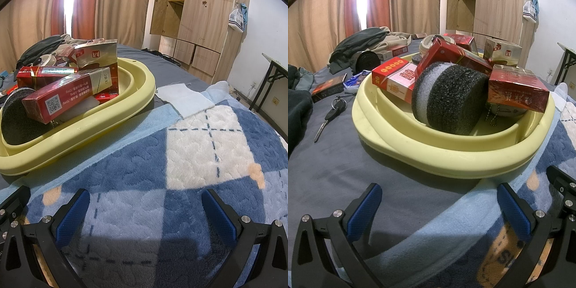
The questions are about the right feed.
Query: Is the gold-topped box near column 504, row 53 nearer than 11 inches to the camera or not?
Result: yes
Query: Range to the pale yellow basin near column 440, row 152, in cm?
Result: It's 8.5 centimetres away.
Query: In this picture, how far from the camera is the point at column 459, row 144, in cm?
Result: Approximately 10.0 centimetres.
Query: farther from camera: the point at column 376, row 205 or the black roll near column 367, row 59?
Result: That's the black roll near column 367, row 59.
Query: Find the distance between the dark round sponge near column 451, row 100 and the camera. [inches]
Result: About 3.7 inches.
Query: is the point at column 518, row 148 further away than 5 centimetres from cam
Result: yes
